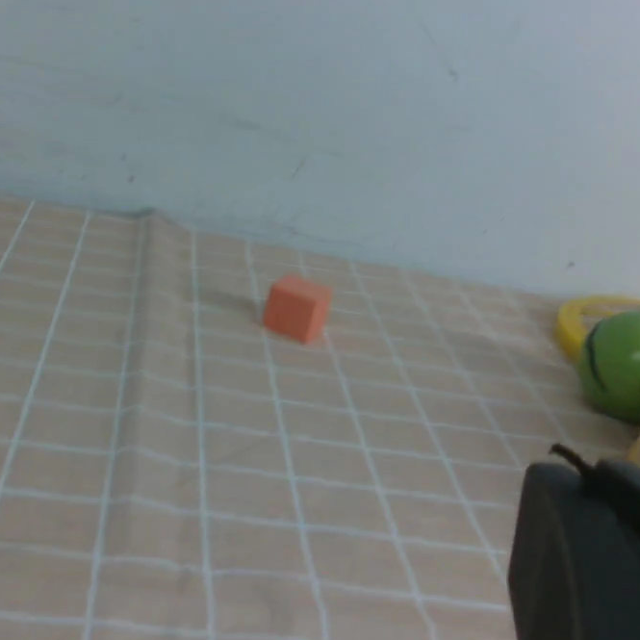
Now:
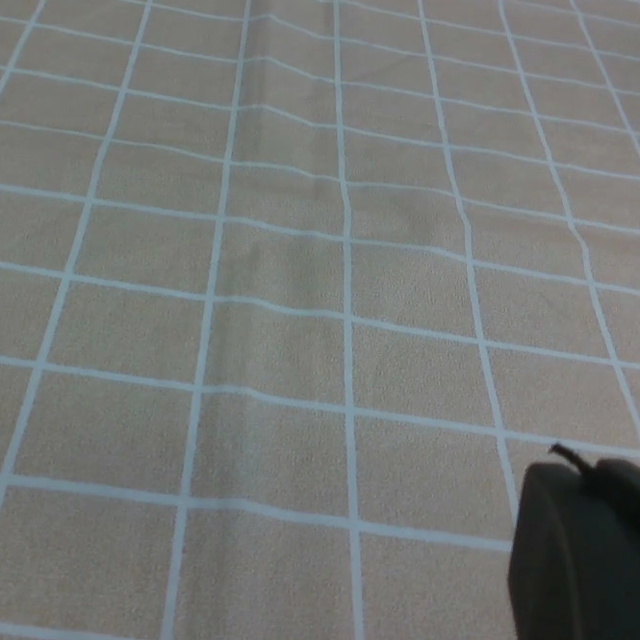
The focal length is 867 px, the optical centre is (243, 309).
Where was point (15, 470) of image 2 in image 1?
out of view
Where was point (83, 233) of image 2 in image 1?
out of view
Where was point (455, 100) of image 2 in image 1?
[308, 479]
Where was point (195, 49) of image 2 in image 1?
[70, 443]
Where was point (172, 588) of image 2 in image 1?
out of view
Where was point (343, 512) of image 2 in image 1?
out of view
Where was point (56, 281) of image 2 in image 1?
out of view
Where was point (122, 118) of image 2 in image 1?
out of view
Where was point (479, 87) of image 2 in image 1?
[329, 464]
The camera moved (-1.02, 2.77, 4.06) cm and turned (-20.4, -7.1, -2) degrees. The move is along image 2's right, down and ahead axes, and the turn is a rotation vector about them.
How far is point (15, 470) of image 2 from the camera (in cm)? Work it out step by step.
Same point in image 1: out of view, so can't triangulate
Depth by eye: about 23.1 cm
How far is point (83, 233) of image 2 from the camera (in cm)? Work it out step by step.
Same point in image 1: out of view, so can't triangulate
Depth by eye: about 30.3 cm
